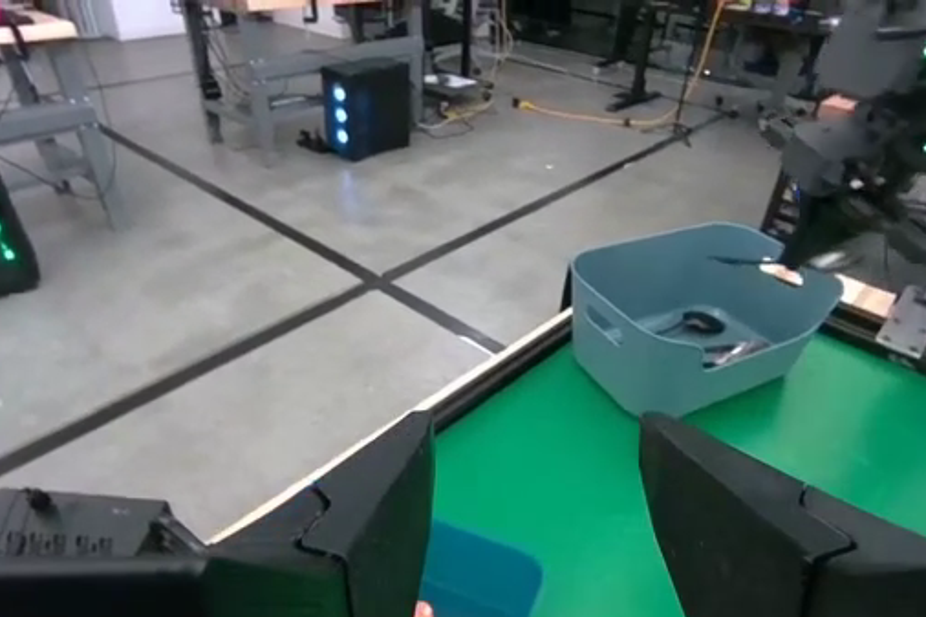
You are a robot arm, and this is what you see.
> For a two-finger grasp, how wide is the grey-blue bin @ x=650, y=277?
approximately 293 millimeters
